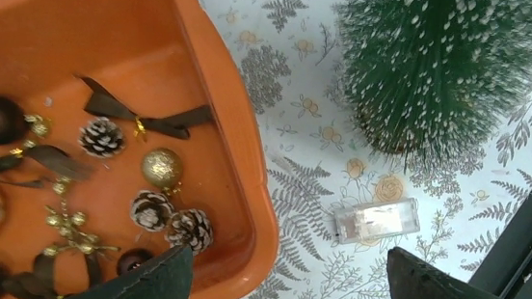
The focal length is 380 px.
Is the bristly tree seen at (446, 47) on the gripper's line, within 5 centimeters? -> nope
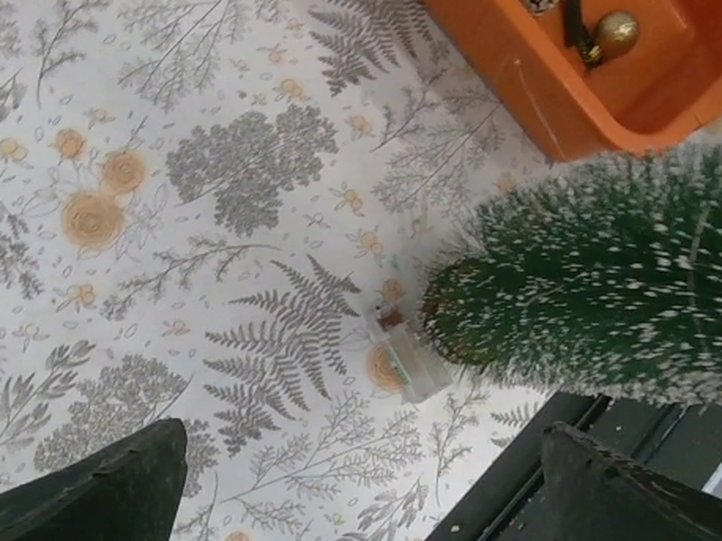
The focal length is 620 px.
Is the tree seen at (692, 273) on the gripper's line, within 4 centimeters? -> nope
